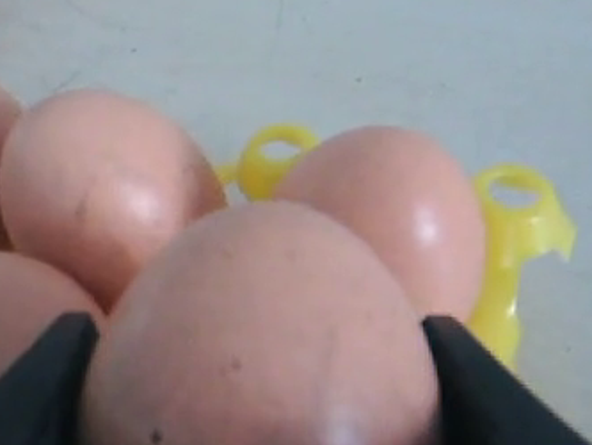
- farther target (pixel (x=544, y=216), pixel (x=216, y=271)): Pixel (x=544, y=216).
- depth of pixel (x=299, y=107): 10.1 inches.
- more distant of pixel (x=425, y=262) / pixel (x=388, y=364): Pixel (x=425, y=262).
